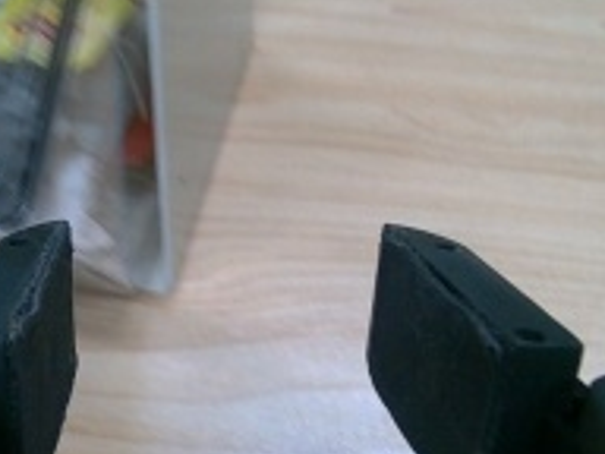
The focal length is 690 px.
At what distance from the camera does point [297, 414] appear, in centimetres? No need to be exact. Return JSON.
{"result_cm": 17}
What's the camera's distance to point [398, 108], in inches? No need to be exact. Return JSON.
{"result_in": 10}
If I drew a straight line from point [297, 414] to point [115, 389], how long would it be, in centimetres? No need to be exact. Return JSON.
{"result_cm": 5}
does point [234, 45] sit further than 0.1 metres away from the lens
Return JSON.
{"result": true}
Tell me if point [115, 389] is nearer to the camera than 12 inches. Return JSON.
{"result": true}
